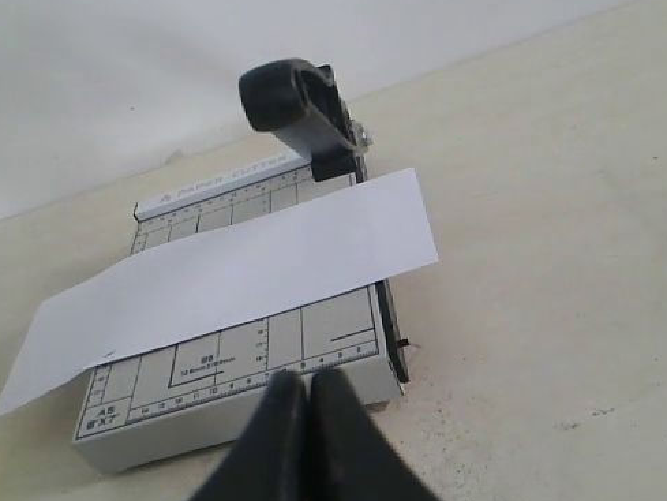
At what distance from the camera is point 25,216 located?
685 millimetres

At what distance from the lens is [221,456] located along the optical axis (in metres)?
0.367

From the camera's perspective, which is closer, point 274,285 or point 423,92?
point 274,285

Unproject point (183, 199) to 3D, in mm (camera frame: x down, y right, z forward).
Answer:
(-39, -117, 518)

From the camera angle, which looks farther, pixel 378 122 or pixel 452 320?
pixel 378 122

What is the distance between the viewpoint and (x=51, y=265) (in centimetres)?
58.8

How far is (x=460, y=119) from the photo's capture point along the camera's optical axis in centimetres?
54.5

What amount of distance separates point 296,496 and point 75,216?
61.8cm

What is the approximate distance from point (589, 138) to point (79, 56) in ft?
1.387

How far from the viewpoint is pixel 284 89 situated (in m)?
0.323

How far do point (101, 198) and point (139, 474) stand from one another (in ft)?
1.158

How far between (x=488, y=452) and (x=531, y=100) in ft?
1.018

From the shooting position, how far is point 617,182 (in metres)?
0.425

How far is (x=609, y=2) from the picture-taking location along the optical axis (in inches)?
23.18

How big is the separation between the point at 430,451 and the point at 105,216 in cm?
41.5

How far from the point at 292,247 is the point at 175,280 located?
0.273 ft

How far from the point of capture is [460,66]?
0.613 meters

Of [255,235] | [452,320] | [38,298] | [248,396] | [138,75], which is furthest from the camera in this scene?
[138,75]

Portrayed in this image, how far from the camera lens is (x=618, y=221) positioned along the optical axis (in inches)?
15.73

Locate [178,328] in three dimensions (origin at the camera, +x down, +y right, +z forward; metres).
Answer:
(0.046, -0.093, 0.400)

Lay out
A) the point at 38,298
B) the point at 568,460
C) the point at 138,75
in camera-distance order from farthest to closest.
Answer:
the point at 138,75
the point at 38,298
the point at 568,460

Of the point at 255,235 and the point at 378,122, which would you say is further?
the point at 378,122

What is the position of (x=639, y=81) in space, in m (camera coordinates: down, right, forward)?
(-0.123, 0.222, 0.499)
